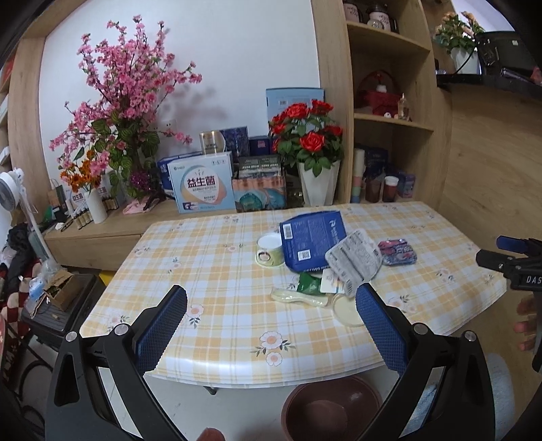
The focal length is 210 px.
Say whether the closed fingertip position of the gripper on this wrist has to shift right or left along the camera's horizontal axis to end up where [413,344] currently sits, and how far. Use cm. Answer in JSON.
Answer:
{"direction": "right", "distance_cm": 5.9}

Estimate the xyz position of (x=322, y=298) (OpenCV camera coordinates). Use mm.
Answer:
(107, 146, 391)

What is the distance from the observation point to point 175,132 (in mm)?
886

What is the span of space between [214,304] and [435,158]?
100.0 centimetres

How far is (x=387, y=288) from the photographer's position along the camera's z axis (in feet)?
1.319

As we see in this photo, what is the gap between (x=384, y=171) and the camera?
3.254 feet

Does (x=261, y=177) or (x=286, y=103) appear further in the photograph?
(x=286, y=103)

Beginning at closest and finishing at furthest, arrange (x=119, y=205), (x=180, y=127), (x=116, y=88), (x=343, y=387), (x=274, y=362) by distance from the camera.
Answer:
(x=274, y=362) → (x=343, y=387) → (x=116, y=88) → (x=180, y=127) → (x=119, y=205)

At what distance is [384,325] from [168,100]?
1.222m

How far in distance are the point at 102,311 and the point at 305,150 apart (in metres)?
0.787

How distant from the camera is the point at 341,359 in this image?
11.20 inches

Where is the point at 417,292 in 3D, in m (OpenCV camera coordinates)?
(0.339, 0.153, 0.372)

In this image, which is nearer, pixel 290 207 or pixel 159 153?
pixel 290 207

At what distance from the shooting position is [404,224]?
2.053 feet

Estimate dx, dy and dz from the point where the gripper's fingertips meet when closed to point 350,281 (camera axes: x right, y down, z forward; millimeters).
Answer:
(152, 71, 233)

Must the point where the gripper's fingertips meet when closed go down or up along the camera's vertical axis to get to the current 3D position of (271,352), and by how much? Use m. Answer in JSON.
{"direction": "down", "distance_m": 0.180}

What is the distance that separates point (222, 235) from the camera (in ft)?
2.122

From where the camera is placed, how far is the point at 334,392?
50.3cm

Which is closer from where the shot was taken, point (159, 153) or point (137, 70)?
point (137, 70)

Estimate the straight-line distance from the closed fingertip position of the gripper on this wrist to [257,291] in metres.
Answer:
0.325

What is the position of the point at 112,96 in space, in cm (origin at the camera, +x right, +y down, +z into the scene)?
(-70.4, -57.9, 59.7)

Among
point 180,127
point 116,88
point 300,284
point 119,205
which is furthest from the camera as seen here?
point 119,205

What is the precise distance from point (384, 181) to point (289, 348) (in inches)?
31.37

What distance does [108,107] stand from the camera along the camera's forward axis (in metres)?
0.588

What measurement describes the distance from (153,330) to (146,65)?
1183mm

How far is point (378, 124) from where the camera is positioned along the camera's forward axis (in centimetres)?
91.9

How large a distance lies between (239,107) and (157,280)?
2.859ft
